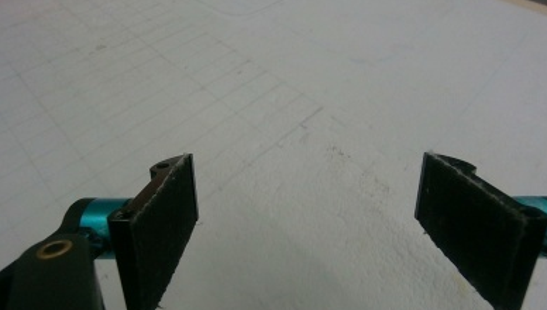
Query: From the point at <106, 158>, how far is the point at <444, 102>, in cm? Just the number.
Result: 24
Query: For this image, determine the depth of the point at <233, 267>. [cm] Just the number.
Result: 15
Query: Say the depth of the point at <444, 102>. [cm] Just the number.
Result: 23
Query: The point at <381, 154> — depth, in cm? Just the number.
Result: 20
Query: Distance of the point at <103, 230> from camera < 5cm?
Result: No
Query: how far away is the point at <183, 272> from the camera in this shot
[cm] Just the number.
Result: 15
